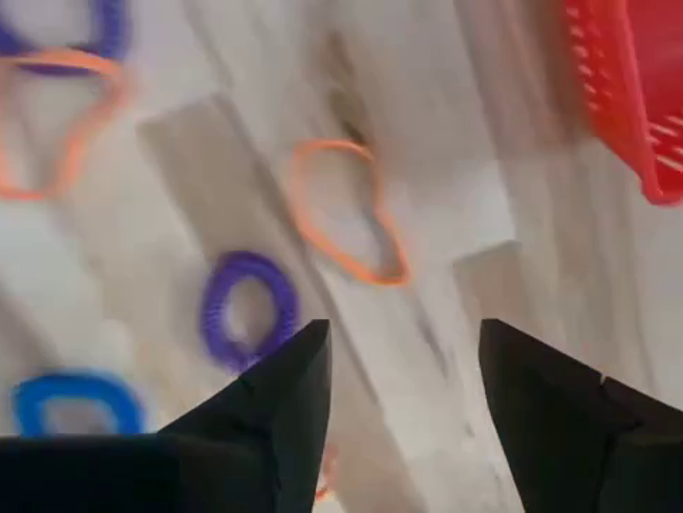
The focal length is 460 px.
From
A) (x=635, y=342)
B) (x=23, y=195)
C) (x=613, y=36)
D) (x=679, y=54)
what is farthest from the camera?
(x=635, y=342)

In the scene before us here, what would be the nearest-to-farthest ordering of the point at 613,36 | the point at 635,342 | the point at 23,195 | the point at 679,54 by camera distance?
the point at 613,36, the point at 679,54, the point at 23,195, the point at 635,342

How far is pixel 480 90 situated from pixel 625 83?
59 mm

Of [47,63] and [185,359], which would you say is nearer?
[47,63]

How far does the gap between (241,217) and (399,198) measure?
0.068 meters

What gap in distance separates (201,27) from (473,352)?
0.601ft

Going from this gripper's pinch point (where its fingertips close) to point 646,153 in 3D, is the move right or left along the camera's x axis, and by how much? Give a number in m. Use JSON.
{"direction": "right", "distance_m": 0.075}

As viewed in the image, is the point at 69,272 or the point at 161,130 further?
the point at 69,272

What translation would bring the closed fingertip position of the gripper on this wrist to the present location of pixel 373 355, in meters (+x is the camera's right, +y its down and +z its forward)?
(-0.002, 0.030, 0.115)

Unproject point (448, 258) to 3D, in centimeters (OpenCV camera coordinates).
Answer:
(4.9, 0.1, 20.5)

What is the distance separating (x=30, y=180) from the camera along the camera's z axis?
7.61 inches

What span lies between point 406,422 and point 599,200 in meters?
0.143

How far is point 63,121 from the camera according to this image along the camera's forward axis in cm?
18.5

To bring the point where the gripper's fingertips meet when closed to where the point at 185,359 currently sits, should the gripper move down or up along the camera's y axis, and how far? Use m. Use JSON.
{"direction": "down", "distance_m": 0.031}

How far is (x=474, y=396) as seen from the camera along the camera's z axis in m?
0.232

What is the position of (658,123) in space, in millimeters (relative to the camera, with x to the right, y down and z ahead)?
(127, -53, 175)

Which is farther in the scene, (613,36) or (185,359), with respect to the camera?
(185,359)

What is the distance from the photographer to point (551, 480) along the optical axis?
7.1cm

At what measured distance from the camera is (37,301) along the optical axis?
213 mm

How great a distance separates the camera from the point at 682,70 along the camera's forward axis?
17.4 centimetres

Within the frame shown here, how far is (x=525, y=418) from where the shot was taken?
0.079 m

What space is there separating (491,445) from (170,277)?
18.6cm

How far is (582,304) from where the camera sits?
214mm

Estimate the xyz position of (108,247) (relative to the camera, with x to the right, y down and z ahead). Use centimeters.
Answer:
(-10.0, -0.4, 20.4)

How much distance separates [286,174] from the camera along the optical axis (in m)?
0.192

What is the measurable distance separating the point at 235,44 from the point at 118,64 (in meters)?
0.044

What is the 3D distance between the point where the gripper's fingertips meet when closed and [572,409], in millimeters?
47
